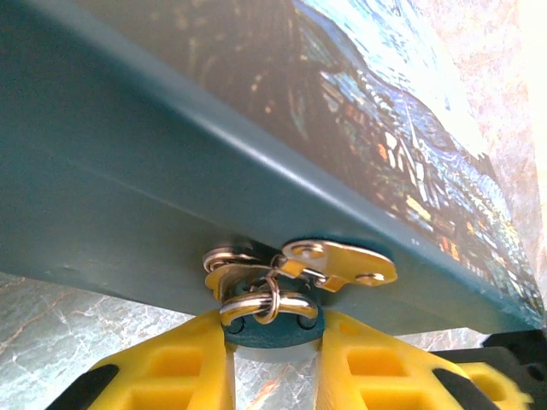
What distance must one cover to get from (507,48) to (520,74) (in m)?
0.06

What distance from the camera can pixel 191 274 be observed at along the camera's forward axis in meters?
0.09

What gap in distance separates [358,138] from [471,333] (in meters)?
0.34

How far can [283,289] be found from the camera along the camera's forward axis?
0.258 ft

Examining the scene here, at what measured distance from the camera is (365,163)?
0.198 feet

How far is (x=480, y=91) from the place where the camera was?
37.1 centimetres

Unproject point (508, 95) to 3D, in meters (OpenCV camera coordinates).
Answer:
(0.309, -0.143, 0.431)

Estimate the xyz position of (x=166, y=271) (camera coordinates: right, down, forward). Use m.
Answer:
(-0.026, 0.017, 0.086)

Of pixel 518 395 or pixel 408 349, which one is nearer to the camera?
pixel 408 349

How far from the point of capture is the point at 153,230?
0.221 feet

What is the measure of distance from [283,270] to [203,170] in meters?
0.03

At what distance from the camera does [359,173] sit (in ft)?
0.19

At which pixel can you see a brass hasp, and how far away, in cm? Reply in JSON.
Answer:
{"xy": [340, 261], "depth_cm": 6.0}

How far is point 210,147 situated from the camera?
4.1 cm

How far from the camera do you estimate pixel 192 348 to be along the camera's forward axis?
7.1 cm

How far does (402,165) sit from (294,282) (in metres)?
0.04

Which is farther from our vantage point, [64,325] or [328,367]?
[64,325]

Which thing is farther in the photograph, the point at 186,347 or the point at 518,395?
the point at 518,395
